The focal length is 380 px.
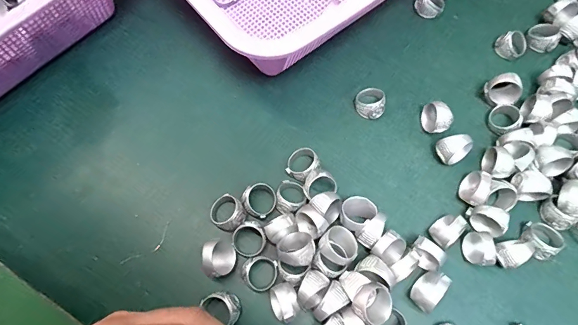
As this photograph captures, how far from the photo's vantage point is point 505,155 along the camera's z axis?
0.289m

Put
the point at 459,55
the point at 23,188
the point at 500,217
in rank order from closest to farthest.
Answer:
the point at 500,217 → the point at 23,188 → the point at 459,55

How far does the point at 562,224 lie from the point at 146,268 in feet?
1.026

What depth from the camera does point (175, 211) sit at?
29.7cm

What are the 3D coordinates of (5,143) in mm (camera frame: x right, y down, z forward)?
(-240, -16, 319)

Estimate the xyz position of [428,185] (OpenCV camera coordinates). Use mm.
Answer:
(112, 18, 304)

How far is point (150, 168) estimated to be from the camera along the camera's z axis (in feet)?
1.025

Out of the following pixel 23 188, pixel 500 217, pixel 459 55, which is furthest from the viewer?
pixel 459 55

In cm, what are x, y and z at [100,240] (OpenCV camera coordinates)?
(-14.5, 6.0, 28.9)

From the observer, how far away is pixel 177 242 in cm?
28.8

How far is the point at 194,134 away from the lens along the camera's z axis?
1.065ft

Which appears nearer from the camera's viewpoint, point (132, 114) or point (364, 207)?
point (364, 207)

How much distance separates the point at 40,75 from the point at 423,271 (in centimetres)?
36.1

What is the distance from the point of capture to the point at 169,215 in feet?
0.970

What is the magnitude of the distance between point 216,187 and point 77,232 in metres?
0.112

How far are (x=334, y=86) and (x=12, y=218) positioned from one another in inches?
11.19

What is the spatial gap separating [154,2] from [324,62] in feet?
0.577

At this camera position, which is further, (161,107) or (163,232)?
(161,107)

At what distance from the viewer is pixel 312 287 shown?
0.254 m

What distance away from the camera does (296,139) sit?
0.322 m

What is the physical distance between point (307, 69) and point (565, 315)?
0.898 ft

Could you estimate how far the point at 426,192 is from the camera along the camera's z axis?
0.988 feet

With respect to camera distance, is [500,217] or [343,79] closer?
[500,217]
